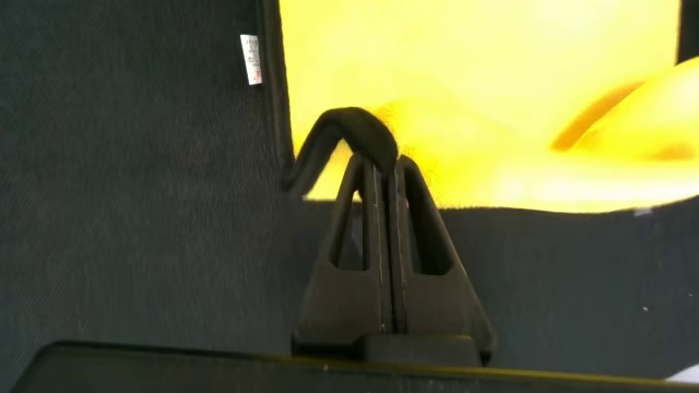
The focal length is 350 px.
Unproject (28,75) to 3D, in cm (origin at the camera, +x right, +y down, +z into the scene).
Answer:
(-15.2, -5.8, 16.9)

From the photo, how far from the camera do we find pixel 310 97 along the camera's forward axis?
0.199 metres

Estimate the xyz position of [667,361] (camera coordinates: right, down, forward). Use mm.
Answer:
(291, 149, 313)

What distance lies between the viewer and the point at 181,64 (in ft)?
0.609

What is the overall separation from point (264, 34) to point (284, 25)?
1.2 cm

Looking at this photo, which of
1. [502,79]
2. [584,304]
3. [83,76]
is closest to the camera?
[83,76]

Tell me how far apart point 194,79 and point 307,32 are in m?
0.066

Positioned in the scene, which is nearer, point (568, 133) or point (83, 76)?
point (83, 76)

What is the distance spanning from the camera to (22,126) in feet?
0.561

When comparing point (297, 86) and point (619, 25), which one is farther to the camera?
point (619, 25)

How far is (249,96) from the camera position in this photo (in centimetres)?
19.6

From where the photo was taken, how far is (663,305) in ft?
1.000

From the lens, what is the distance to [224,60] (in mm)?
190

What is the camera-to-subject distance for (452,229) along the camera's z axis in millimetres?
243

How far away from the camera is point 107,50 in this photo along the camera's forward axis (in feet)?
0.578

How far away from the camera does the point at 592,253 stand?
0.278m

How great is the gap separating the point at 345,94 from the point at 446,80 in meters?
0.068

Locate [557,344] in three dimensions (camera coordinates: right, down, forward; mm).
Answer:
(173, 120, 281)

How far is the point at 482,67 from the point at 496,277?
14.9 cm

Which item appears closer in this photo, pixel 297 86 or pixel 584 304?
pixel 297 86

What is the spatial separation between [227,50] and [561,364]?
0.337m

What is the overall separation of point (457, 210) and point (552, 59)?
0.393ft

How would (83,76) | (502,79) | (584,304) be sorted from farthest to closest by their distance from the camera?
(584,304)
(502,79)
(83,76)
